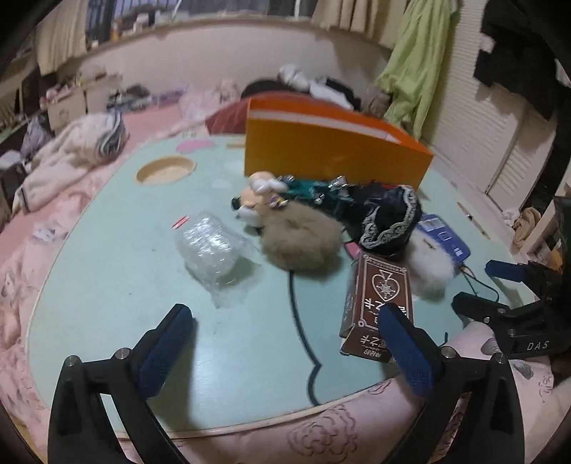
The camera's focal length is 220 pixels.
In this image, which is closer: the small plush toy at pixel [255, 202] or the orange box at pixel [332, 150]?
The small plush toy.
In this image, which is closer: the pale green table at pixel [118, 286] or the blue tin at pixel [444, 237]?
The pale green table.
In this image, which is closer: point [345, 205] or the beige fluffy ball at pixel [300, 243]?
The beige fluffy ball at pixel [300, 243].
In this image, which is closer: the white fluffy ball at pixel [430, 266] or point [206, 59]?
The white fluffy ball at pixel [430, 266].
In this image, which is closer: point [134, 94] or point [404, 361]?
Point [404, 361].
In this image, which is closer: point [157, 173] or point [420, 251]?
Point [420, 251].
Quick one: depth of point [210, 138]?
31.7 cm.
